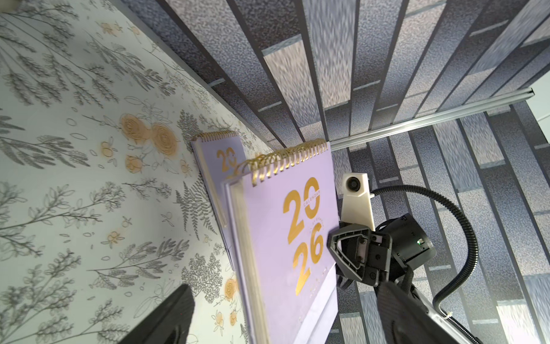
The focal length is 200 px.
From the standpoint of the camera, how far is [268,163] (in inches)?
5.45

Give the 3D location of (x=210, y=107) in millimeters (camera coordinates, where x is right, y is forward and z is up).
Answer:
(-121, 395, 113)

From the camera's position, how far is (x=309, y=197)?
0.622 feet

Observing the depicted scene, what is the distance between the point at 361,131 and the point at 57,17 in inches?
34.34

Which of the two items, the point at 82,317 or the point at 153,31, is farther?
the point at 153,31

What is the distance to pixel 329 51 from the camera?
16.89 inches

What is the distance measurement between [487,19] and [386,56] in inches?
7.93

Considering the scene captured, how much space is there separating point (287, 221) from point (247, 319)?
65mm

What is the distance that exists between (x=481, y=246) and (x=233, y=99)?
0.939 meters

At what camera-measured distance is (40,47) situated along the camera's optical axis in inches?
6.68

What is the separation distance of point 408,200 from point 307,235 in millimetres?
777

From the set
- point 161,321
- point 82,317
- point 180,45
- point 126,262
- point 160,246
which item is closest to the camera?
point 161,321

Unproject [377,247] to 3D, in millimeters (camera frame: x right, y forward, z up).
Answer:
(137, 266, -94)

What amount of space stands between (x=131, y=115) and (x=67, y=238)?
5.02 inches

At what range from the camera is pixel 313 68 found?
1.534ft

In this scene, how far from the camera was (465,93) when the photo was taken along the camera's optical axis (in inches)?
27.24

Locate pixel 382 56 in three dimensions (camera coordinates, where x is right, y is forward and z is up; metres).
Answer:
(0.250, 0.470, 0.251)

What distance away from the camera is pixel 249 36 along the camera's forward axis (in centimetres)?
36.4

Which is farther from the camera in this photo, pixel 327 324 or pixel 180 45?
pixel 180 45

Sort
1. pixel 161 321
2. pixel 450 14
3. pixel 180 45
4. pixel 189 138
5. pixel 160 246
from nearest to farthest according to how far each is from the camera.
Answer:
pixel 161 321 → pixel 160 246 → pixel 189 138 → pixel 180 45 → pixel 450 14

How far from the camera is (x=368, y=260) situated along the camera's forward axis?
0.267 m

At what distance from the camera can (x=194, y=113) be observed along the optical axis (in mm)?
344

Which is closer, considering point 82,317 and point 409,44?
point 82,317
